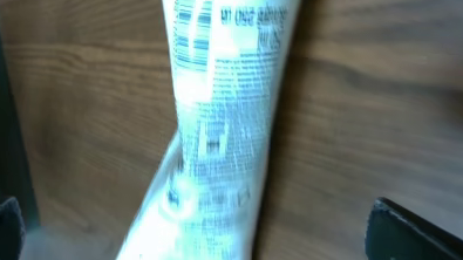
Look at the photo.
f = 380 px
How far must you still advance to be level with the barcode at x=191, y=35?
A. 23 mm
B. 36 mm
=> B
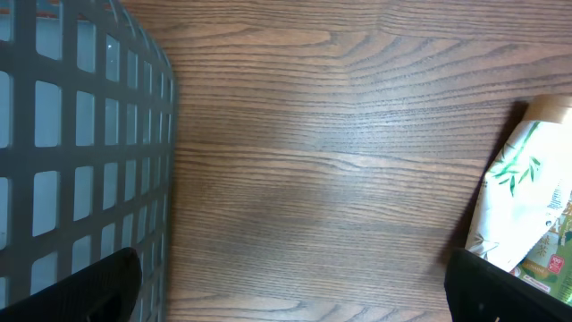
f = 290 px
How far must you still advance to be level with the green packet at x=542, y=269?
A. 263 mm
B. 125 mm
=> B
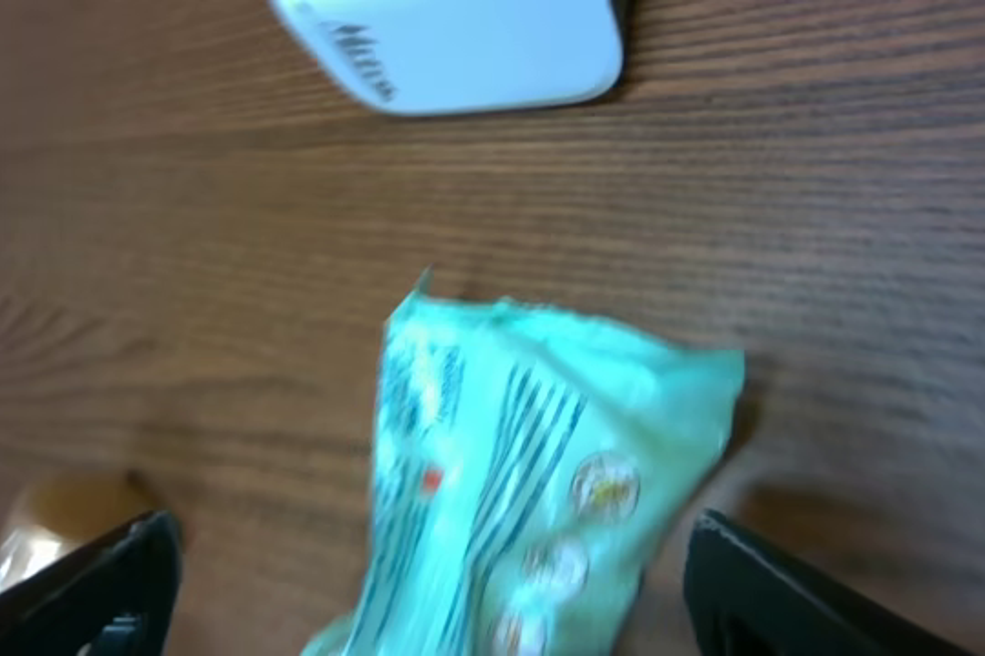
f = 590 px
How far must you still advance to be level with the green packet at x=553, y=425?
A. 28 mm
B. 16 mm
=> A
